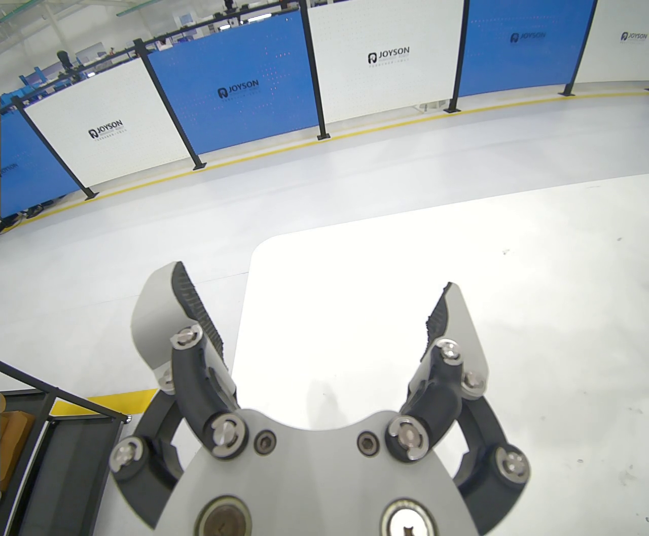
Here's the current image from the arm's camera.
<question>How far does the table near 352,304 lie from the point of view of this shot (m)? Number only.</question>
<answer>0.32</answer>
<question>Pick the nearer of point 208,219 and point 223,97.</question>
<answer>point 208,219</answer>
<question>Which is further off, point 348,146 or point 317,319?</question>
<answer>point 348,146</answer>
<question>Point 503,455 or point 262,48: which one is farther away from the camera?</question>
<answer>point 262,48</answer>
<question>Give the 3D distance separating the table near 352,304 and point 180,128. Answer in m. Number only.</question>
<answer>2.97</answer>
